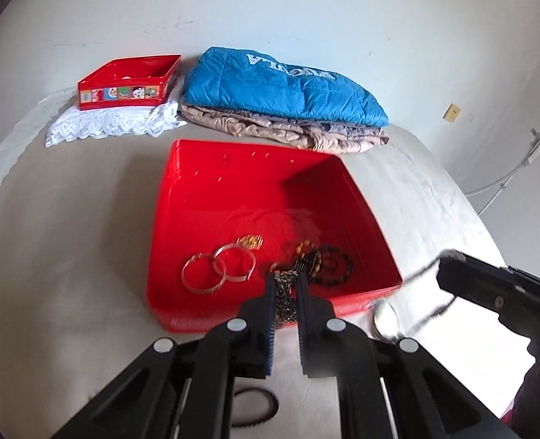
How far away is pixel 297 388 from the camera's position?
18.9 cm

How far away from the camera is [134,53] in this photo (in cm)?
49.3

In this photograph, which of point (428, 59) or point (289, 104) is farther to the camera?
point (428, 59)

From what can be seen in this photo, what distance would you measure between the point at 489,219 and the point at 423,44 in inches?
40.47

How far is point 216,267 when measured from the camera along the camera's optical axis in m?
0.256

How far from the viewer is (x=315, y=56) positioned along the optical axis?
1.989 feet

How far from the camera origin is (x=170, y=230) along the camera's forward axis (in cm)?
27.4

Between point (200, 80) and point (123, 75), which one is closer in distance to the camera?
point (200, 80)

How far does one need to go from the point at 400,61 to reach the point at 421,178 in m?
0.466

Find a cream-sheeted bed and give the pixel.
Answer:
(72,240)

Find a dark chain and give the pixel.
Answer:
(286, 298)

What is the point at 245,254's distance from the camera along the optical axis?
27.9 cm

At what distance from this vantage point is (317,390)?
0.623 ft

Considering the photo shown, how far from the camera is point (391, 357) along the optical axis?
60mm

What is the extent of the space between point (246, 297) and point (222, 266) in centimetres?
4.4

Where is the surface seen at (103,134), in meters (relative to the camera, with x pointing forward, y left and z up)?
(0.361, 0.330, 0.167)

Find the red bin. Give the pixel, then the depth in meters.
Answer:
(192, 216), 0.297 meters

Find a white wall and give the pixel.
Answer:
[284, 16]

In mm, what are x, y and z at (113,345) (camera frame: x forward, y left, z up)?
(170, 157, -121)

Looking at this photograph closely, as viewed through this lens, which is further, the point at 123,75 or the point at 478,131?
the point at 478,131

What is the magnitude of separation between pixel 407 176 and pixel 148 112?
0.627 m
